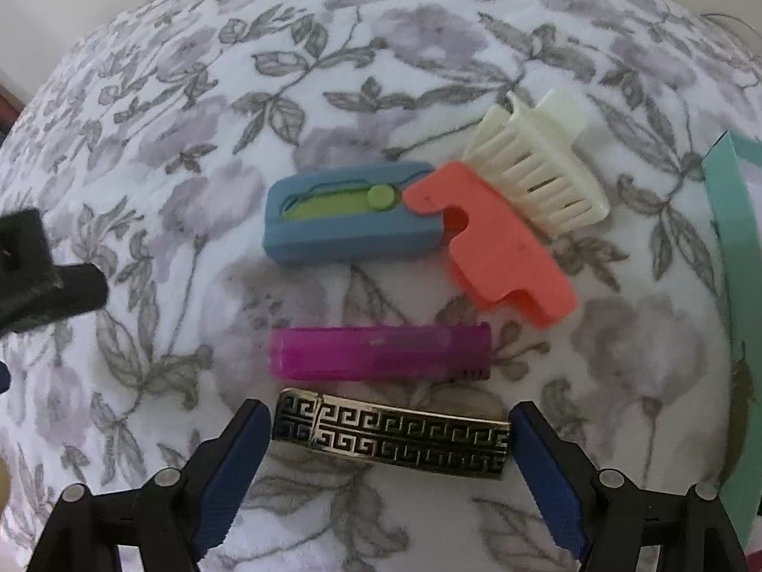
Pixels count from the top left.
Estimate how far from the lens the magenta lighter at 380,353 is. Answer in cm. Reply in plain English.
The magenta lighter at 380,353 sits 12.4 cm from the camera.
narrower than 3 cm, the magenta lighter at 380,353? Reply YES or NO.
YES.
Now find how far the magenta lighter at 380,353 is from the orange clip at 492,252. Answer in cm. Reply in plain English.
The 3D distance between the orange clip at 492,252 and the magenta lighter at 380,353 comes to 5.1 cm.
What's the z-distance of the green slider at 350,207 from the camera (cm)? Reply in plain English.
Measured from the camera, the green slider at 350,207 is 13.2 cm away.
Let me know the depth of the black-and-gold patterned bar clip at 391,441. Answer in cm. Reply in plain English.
Measured from the camera, the black-and-gold patterned bar clip at 391,441 is 11.7 cm away.
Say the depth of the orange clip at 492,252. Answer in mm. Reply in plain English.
From the lens, the orange clip at 492,252 is about 117 mm away.
